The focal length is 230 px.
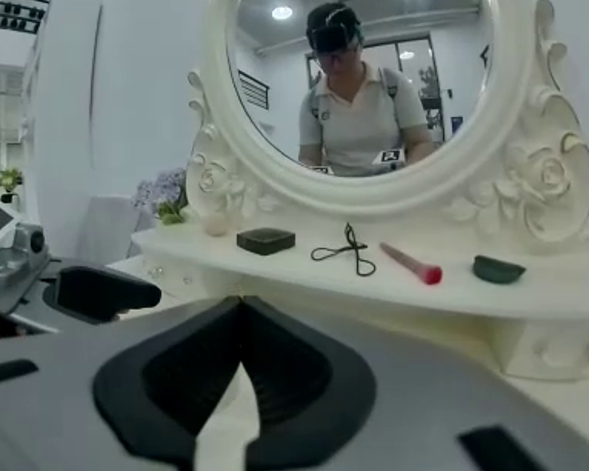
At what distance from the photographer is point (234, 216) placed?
0.40 metres

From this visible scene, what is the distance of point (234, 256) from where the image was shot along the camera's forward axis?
11.49 inches

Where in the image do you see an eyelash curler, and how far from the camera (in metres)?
(352, 245), 0.307 metres

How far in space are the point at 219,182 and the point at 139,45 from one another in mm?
556

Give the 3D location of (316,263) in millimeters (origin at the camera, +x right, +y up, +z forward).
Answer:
(25, -33, 275)

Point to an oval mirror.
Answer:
[359, 43]

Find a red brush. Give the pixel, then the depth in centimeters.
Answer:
(411,265), 25.0 centimeters

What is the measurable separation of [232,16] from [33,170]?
85.7 cm

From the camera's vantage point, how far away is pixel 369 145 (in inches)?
12.79

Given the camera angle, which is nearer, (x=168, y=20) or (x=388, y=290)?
(x=388, y=290)

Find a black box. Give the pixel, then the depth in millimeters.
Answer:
[268,240], 302 millimeters

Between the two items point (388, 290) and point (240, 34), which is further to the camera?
point (240, 34)

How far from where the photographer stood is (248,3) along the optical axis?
301 mm

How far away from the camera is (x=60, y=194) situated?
1.927 feet

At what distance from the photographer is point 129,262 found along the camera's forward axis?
43.4 centimetres

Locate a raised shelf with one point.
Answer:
[542,296]

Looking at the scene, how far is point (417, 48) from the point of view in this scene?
25.9 centimetres

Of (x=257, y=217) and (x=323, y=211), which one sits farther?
(x=257, y=217)

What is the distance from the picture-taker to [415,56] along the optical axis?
26.4 centimetres

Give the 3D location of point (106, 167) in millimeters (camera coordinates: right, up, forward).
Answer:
(-657, 221, 624)

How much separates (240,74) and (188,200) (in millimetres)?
264

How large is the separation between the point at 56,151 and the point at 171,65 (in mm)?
620
